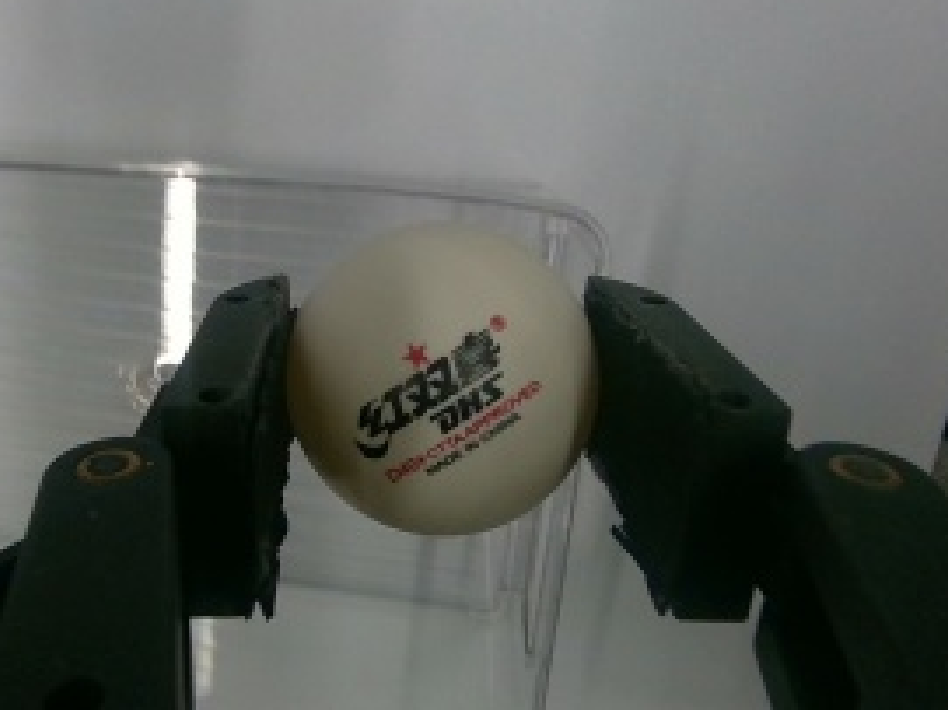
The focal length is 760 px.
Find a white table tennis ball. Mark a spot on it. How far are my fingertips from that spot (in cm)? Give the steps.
Where the fingertips would meet: pixel (439, 333), depth: about 11.2 cm
White table tennis ball: pixel (439, 348), depth: about 8.3 cm
Forward = object depth - fingertip depth = 8.3 - 11.2 = -2.9 cm
Right of the fingertips: about -0.3 cm
Down from the fingertips: about 0.0 cm
Straight-line distance = sqrt(forward^2 + right^2 + down^2) = sqrt((-2.9)^2 + (-0.3)^2 + 0.0^2) = 2.9 cm
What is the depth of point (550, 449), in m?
0.087
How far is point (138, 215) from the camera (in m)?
0.246
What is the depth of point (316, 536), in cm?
26.7
